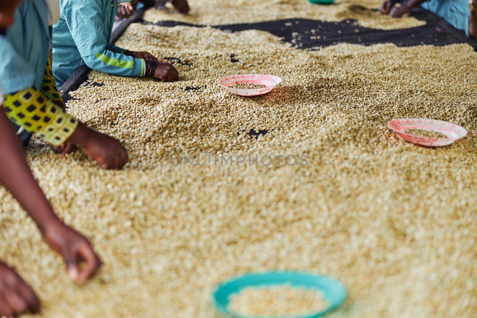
(1) What is the length of the pink plastic bowl at (428,126) at its widest or tallest, whichever is longer? A rough figure will do.
Solution: It measures roughly 0.2 m.
(2) Let me know the depth of the pink plastic bowl at (428,126). A rough figure will do.
Solution: Depth: 1.8 m.
